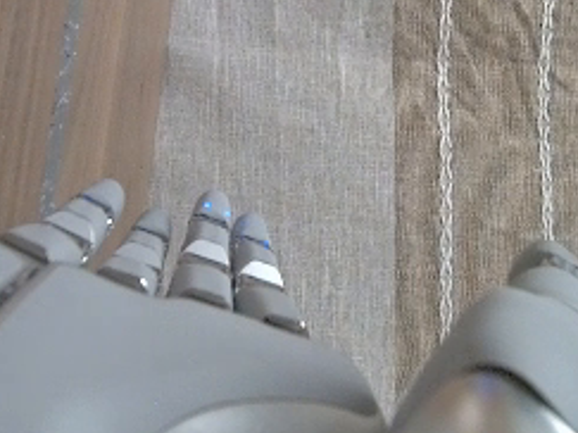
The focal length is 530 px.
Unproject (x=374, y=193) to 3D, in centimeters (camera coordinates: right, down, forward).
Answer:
(8.7, -2.3, 54.1)

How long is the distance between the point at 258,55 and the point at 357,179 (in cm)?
15.7

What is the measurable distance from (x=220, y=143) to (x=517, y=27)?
0.331 m

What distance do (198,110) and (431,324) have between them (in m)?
0.308

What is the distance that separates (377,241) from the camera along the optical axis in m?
0.540

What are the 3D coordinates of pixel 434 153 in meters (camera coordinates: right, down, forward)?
(0.150, -0.062, 0.547)

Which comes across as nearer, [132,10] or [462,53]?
[132,10]

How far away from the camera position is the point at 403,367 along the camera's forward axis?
21.24 inches

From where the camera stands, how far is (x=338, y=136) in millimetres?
540

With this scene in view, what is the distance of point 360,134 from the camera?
0.542 m

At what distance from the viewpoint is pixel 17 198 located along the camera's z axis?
0.747ft

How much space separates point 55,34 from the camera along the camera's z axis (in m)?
0.245

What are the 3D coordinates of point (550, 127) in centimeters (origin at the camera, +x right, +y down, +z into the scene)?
(27.6, -8.9, 55.6)

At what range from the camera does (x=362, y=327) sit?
536mm

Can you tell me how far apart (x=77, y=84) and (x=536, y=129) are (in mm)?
464

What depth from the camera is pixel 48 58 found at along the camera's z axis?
0.241m

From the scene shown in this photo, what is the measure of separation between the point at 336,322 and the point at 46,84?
14.43 inches

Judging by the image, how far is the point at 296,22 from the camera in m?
0.539

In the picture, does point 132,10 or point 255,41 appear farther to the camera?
point 255,41

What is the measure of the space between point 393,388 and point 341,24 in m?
0.345
